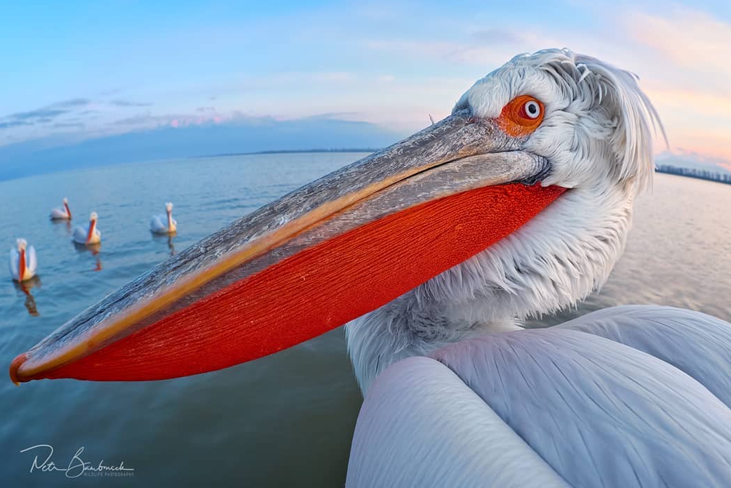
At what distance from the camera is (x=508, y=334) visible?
144 cm

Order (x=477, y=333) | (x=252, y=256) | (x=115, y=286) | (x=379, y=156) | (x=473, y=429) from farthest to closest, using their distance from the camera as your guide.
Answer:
(x=115, y=286), (x=477, y=333), (x=379, y=156), (x=252, y=256), (x=473, y=429)

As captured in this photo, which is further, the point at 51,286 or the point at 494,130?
the point at 51,286

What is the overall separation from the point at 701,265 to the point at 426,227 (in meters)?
6.67

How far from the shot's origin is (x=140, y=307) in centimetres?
114

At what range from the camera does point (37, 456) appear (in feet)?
8.23

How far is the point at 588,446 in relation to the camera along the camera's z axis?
874mm

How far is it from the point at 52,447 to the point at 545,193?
3.37 meters

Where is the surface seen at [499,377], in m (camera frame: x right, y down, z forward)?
(0.40, 0.40, 1.14)

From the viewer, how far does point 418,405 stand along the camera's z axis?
41.9 inches

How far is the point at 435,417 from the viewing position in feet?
3.28

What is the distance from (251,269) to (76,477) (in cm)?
222

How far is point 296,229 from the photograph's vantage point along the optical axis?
1.20m

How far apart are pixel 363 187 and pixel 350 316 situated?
0.47m

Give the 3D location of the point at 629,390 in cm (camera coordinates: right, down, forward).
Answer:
(68, 38, 99)

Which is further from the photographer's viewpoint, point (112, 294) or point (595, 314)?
point (595, 314)

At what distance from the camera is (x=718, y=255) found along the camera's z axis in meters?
6.39

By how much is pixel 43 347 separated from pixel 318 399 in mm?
1986

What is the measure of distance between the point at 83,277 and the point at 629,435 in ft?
23.5

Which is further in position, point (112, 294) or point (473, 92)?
point (473, 92)

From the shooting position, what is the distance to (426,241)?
4.57 feet

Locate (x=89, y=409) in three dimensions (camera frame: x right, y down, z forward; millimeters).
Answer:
(-2068, 1241, 2893)

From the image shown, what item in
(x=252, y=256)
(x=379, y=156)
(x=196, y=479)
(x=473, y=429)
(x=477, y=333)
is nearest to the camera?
(x=473, y=429)
